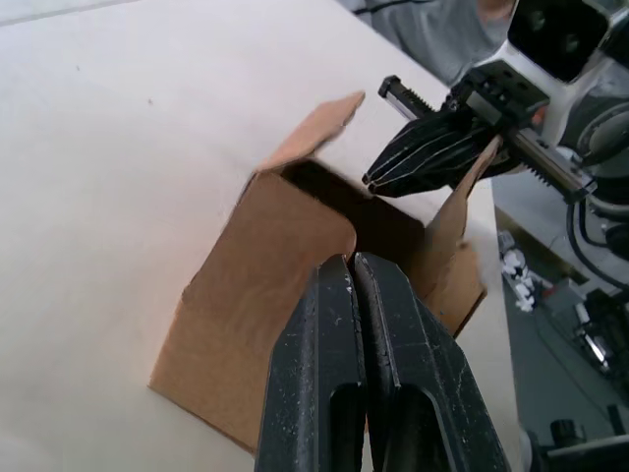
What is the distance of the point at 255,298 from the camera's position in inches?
4.47

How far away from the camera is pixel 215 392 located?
5.07 inches

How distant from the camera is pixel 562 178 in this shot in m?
0.166

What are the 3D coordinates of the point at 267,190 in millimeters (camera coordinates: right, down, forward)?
(-13, -12, 108)

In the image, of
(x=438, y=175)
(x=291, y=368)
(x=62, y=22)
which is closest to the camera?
(x=291, y=368)

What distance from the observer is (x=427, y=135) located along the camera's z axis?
174 mm

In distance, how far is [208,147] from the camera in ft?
0.795

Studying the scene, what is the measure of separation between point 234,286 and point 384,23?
2.963 feet

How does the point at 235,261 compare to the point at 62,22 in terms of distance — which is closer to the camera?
the point at 235,261

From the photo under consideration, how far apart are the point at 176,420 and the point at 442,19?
965 mm

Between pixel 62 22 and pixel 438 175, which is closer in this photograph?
pixel 438 175

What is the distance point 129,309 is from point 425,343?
0.418ft

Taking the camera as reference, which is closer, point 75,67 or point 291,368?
point 291,368

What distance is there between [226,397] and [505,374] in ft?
0.692

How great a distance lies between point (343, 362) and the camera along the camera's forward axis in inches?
2.32

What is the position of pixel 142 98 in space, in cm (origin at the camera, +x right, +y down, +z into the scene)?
(-10.7, -8.5, 24.0)

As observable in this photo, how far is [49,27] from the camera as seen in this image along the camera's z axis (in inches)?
9.35

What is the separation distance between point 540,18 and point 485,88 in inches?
1.39

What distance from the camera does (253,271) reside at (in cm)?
11.2

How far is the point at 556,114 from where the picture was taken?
201mm

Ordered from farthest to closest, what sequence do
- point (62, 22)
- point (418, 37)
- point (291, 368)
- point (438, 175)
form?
point (418, 37)
point (62, 22)
point (438, 175)
point (291, 368)

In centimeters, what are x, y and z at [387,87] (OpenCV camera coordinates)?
(4.1, -8.4, 21.9)

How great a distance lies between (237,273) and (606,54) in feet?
0.627
